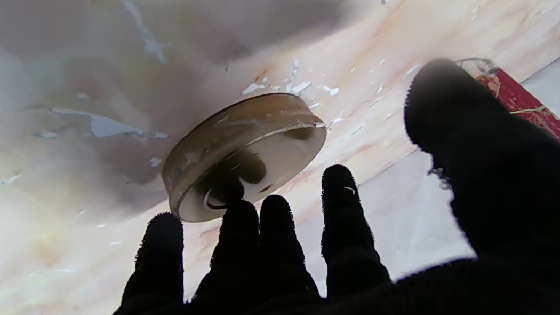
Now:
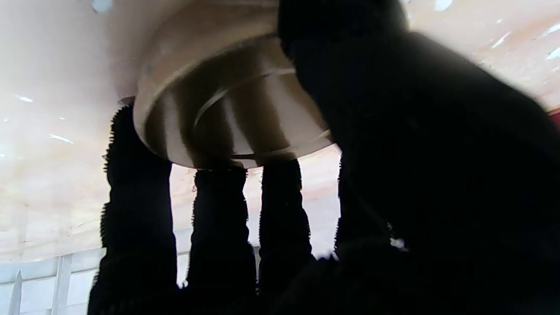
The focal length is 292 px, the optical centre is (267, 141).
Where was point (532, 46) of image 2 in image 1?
[401, 83]
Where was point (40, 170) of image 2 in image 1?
[95, 273]
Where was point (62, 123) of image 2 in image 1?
[119, 233]
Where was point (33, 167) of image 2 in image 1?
[91, 272]
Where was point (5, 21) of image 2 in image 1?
[102, 189]
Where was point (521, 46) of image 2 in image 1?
[395, 86]
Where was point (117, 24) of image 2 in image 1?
[161, 168]
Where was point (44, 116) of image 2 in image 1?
[109, 232]
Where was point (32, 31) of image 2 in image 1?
[115, 188]
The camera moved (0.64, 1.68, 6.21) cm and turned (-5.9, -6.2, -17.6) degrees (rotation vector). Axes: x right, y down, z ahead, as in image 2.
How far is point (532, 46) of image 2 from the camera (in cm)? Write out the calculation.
In image 1: (401, 83)
Lens distortion: small
Corrected for the turn = (401, 83) rotated by (5.9, 6.2, 17.6) degrees = (461, 99)
Disparity in x = 461 − 532 = -71 px
Pixels from centre = 461 − 267 = 194 px
Depth = (focal length × move right − pixels from centre × move ahead) ÷ disparity = (292 × 0.64 − 194 × 6.21) ÷ (-71) = (186.88 − 1204.74) ÷ (-71) = -1017.86 ÷ (-71) = 14.3 cm
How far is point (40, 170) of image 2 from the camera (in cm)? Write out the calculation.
In image 1: (95, 273)
Lens distortion: small
Corrected for the turn = (95, 273) rotated by (5.9, 6.2, 17.6) degrees = (115, 185)
Disparity in x = 115 − 40 = 75 px
Pixels from centre = 115 − 267 = -152 px
Depth = (focal length × move right − pixels from centre × move ahead) ÷ disparity = (292 × 0.64 − (-152) × 6.21) ÷ 75 = (186.88 − (-943.92)) ÷ 75 = 1130.8 ÷ 75 = 15.1 cm
